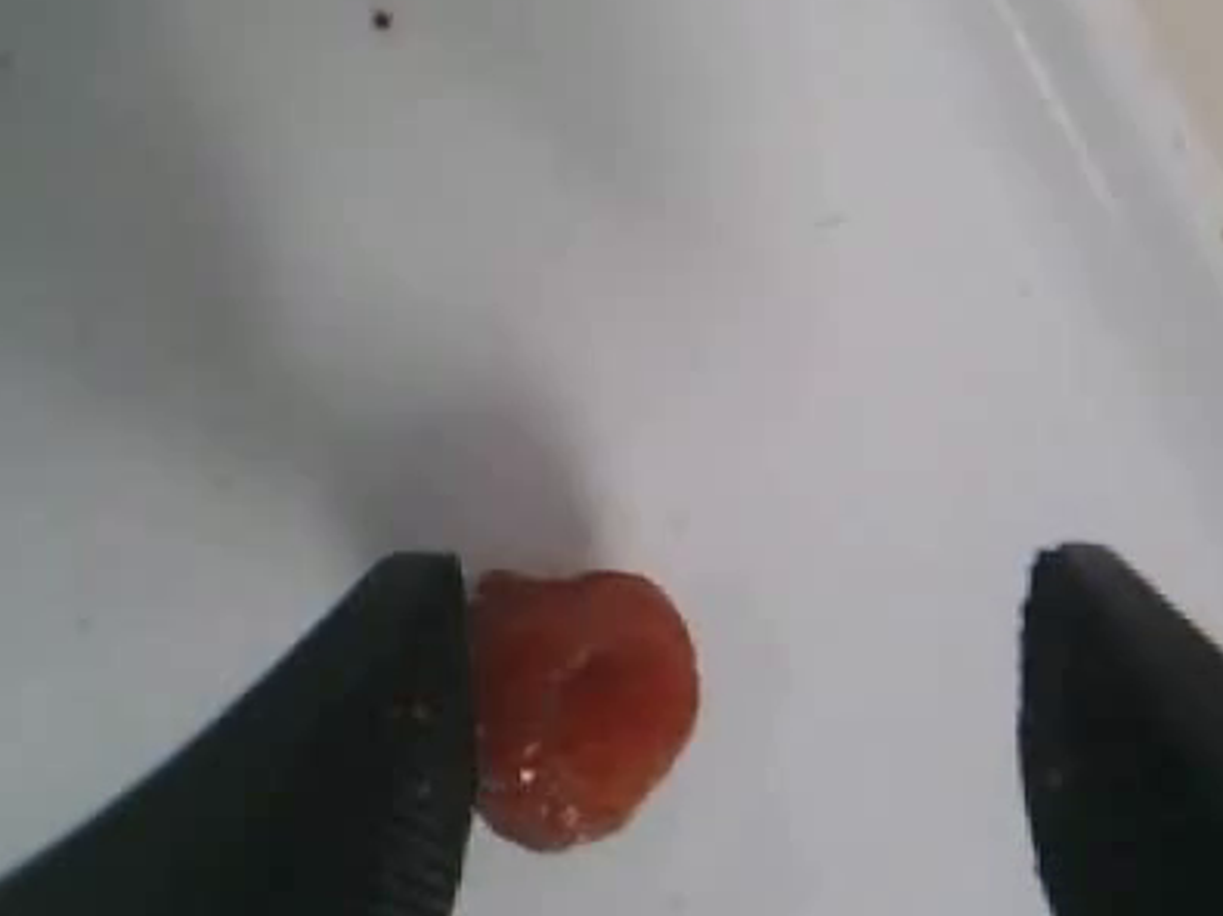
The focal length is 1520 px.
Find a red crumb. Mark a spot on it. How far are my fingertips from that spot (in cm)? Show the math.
Where the fingertips would meet: pixel (755, 664), depth: about 12.0 cm
Red crumb: pixel (586, 666), depth: about 13.6 cm
Forward = object depth - fingertip depth = 13.6 - 12.0 = 1.6 cm
Right of the fingertips: about -1.5 cm
Down from the fingertips: about 0.5 cm
Distance = sqrt(forward^2 + right^2 + down^2) = sqrt(1.6^2 + (-1.5)^2 + 0.5^2) = 2.2 cm
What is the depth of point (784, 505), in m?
0.16
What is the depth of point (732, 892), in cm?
15.0
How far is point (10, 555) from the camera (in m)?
0.14
